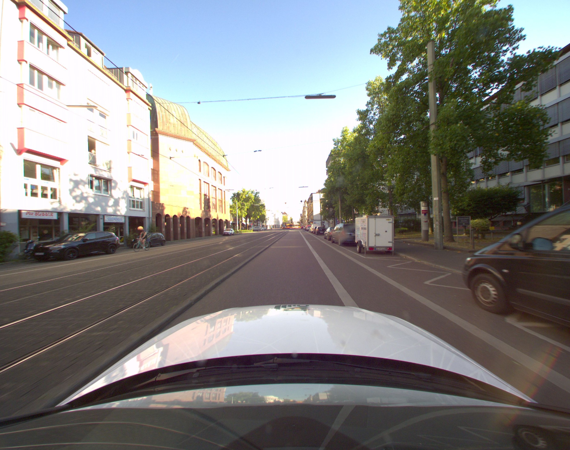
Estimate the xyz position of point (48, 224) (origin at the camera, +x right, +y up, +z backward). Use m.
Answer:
(-22.73, -0.07, -20.20)

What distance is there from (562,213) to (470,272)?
1.80 metres

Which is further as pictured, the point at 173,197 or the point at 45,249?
the point at 173,197

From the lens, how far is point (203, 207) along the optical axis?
128 feet

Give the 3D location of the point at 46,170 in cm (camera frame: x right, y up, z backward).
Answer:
(-1833, 395, -1615)

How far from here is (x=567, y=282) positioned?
103 inches

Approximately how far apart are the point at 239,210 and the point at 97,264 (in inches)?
2587

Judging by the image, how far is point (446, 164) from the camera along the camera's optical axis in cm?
1287

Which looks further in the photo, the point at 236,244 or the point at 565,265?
the point at 236,244

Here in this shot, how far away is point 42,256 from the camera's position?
41.7 feet

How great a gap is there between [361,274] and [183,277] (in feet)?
17.8

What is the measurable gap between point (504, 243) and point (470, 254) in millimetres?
1120

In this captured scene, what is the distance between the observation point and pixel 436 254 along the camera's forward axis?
999 centimetres

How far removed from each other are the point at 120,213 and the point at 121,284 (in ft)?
62.8

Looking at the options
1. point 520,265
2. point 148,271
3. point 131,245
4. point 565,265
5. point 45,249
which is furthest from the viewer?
point 131,245

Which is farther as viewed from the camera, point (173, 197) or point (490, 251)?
point (173, 197)

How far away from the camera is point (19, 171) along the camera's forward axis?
43.1ft

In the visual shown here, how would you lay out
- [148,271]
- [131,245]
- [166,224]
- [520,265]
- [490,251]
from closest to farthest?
[520,265] < [490,251] < [148,271] < [131,245] < [166,224]

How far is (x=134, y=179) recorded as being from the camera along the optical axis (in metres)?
21.9

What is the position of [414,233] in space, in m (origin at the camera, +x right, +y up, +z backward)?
(14.25, -1.07, -24.24)

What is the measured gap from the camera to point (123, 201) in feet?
69.0

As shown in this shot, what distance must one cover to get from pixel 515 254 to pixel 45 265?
1876 cm

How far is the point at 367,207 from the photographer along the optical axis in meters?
25.7
